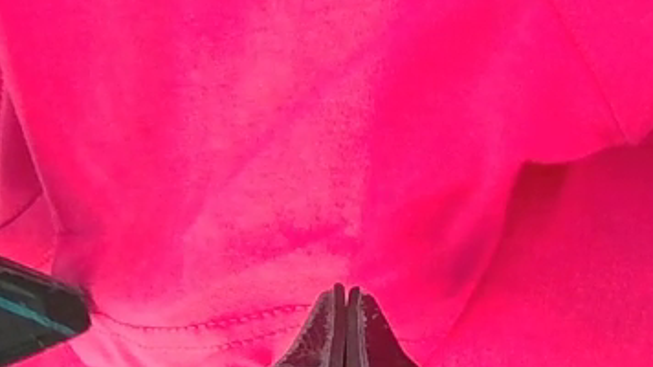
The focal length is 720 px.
Is the red cloth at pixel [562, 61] within 30 millimeters of the gripper's line of approach?
No
How much distance separates the camera from the red cloth? In mm, please. Tell me briefly.
Approximately 136 millimeters.
